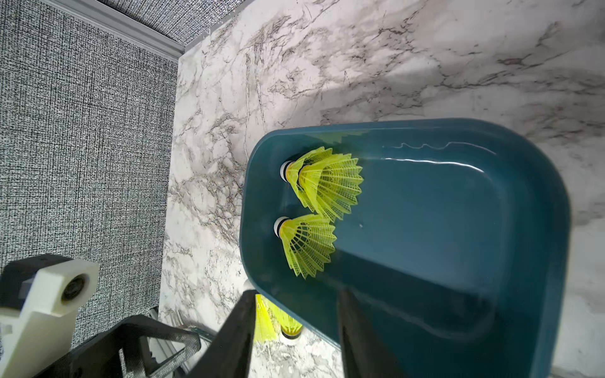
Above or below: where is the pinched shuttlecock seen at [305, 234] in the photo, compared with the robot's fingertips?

Above.

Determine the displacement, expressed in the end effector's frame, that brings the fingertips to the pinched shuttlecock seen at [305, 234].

Right by 1.2cm, then down by 7.7cm, then forward by 14.1cm.

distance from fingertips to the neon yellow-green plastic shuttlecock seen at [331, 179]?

Around 14.4cm.

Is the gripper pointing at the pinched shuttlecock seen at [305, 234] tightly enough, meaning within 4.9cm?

No.

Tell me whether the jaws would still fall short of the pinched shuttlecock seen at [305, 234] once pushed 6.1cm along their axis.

Yes.

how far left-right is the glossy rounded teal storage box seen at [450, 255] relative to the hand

Right by 12.6cm.

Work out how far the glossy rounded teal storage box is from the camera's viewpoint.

Around 17.3cm.

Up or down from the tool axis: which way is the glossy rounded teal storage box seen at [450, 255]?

Down.

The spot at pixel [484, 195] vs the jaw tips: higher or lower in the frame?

Higher.

